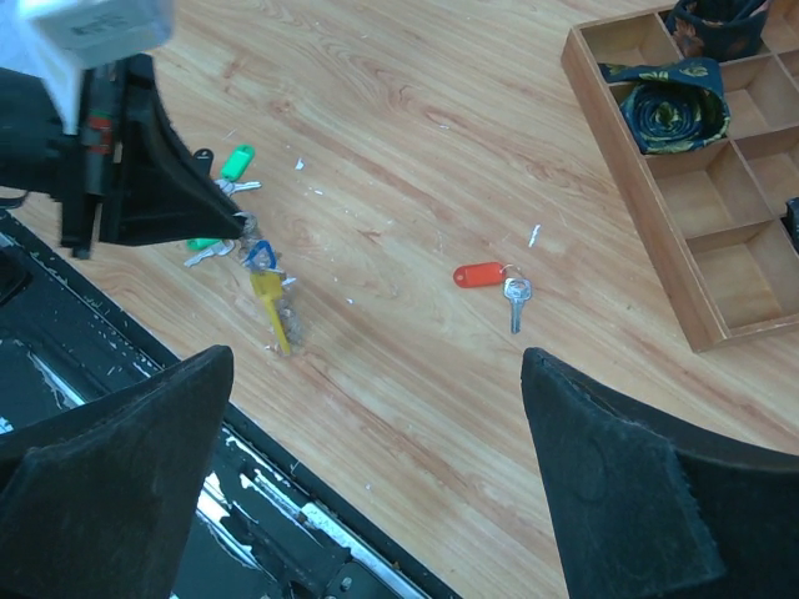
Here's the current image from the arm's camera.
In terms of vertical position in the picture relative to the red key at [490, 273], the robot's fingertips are further down.
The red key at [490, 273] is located 31.9 centimeters from the end effector's fingertips.
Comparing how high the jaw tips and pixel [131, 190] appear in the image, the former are lower.
